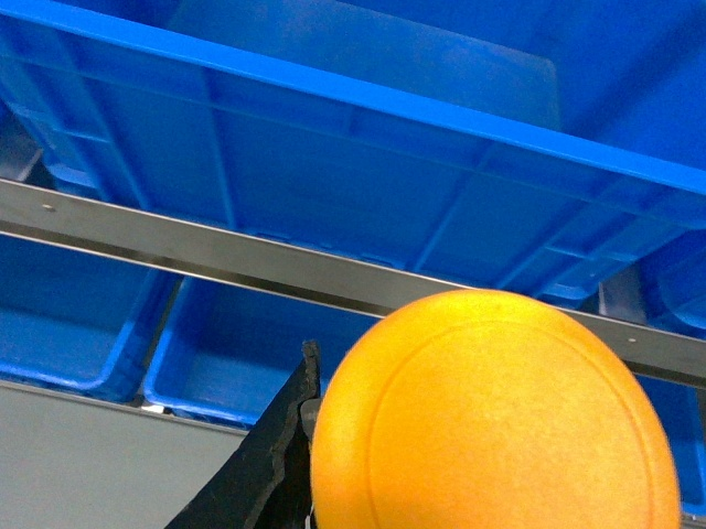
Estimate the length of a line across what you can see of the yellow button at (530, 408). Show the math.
Actual size ≈ 5.1 cm
Endpoints: (320, 408), (653, 408)
Size in pixels = 653 − 320 = 333 px
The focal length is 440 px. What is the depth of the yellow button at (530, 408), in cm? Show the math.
Distance from the camera = focal length × actual size / size in pixels = 440 × 5.1 / 333 = 6.7 cm
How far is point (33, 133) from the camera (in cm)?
26.8
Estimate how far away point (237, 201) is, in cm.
28.3
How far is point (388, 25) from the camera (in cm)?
47.6
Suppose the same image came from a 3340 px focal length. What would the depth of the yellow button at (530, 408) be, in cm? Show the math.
Distance from the camera = focal length × actual size / size in pixels = 3340 × 5.1 / 333 = 51.2 cm
